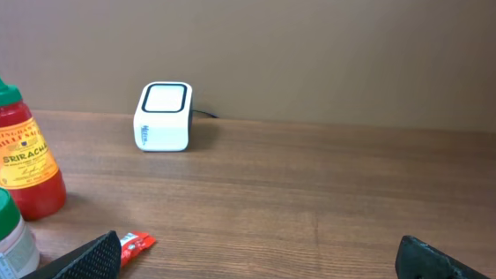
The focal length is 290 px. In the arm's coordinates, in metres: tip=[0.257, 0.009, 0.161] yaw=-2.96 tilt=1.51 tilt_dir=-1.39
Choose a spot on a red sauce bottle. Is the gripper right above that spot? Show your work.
Red sauce bottle: at (25, 169)
Going straight down, the gripper lands: below the picture
Offset right in the picture ≈ -0.251 m
Offset up in the picture ≈ 0.190 m
Picture right, in the arm's axes = (cos(yaw), sin(yaw)) = (cos(-2.96), sin(-2.96)) = (-0.984, -0.181)
Picture up, in the arm's axes = (-sin(yaw), cos(yaw)) = (0.181, -0.984)
Move = offset right × picture right + offset up × picture up = -0.251 × (-0.984, -0.181) + 0.190 × (0.181, -0.984) = (0.281, -0.142) m
Goal = tip + move = (0.257, 0.009) + (0.281, -0.142) = (0.538, -0.133) m
Length of the move = √(0.281² + (-0.142)²) = 0.315 m
Lined up (within 0.02 m)? 0.315 ≥ 0.02, so no
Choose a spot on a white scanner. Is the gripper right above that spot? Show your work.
White scanner: at (162, 115)
Going straight down, the gripper lands: below the picture
Offset right in the picture ≈ -0.157 m
Offset up in the picture ≈ 0.375 m
Picture right, in the arm's axes = (cos(yaw), sin(yaw)) = (cos(-2.96), sin(-2.96)) = (-0.984, -0.181)
Picture up, in the arm's axes = (-sin(yaw), cos(yaw)) = (0.181, -0.984)
Move = offset right × picture right + offset up × picture up = -0.157 × (-0.984, -0.181) + 0.375 × (0.181, -0.984) = (0.222, -0.341) m
Goal = tip + move = (0.257, 0.009) + (0.222, -0.341) = (0.479, -0.332) m
Length of the move = √(0.222² + (-0.341)²) = 0.407 m
Lined up (within 0.02 m)? 0.407 ≥ 0.02, so no
